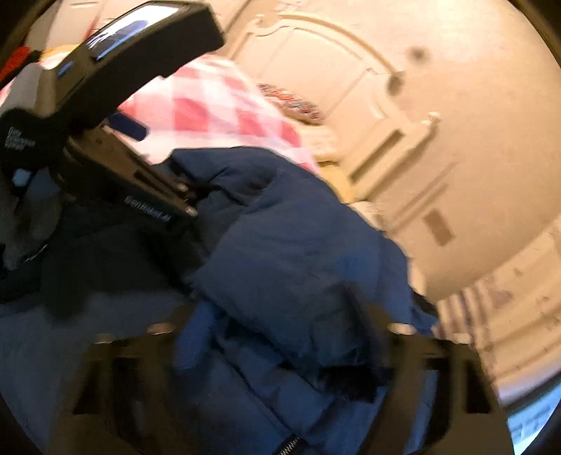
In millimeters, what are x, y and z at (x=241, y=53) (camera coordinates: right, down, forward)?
(-298, -1287, 1163)

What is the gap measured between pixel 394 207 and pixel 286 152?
2.460 ft

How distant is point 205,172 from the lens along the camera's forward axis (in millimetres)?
146

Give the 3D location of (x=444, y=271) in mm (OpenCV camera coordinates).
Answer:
(757, 189, 802)

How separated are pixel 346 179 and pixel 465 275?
0.746m

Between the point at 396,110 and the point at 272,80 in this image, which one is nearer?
the point at 396,110

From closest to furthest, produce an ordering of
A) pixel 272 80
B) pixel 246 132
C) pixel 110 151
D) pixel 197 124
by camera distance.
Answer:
pixel 110 151
pixel 197 124
pixel 246 132
pixel 272 80

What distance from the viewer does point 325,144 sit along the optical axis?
85.6cm

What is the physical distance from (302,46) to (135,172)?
1349mm

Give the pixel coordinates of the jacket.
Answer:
[298, 251]

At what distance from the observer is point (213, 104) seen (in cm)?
27.0

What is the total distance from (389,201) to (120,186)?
3.369 feet

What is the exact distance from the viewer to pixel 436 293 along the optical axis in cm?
83.3

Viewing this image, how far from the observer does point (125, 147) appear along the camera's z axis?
0.222 feet

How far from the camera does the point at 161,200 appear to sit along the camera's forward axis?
3.79 inches

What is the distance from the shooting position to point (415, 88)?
698 mm

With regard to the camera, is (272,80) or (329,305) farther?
(272,80)

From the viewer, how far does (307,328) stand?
0.095 meters
